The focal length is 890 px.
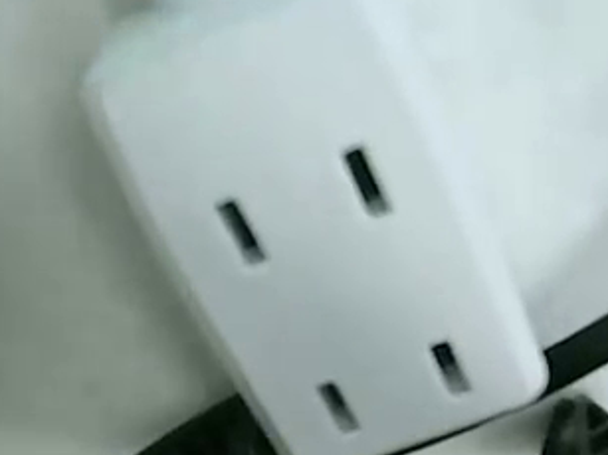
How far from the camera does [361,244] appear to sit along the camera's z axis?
102 millimetres

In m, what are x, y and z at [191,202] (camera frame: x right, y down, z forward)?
(-0.012, -0.003, 0.100)

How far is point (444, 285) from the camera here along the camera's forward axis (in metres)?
0.10

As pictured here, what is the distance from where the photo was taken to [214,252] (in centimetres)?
10.3

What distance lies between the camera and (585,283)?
0.398 feet

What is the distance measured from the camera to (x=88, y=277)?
0.12m

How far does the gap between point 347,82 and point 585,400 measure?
0.205ft

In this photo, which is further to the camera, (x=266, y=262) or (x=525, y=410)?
(x=525, y=410)

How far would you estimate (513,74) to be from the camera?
10.9 cm

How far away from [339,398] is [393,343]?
1.3 cm

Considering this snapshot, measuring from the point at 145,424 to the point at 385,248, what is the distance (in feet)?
0.16

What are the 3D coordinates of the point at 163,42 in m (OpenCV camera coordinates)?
(-0.014, -0.019, 0.093)

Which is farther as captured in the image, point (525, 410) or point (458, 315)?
point (525, 410)

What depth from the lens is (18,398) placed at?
0.12 metres

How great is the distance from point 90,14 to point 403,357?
5.3cm

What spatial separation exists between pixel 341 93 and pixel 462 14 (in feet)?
0.07

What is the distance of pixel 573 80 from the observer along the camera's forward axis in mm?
109

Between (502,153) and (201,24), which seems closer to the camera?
(201,24)

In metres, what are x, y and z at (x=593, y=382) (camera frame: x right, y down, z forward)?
(0.042, 0.023, 0.128)

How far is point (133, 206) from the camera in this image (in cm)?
10.1
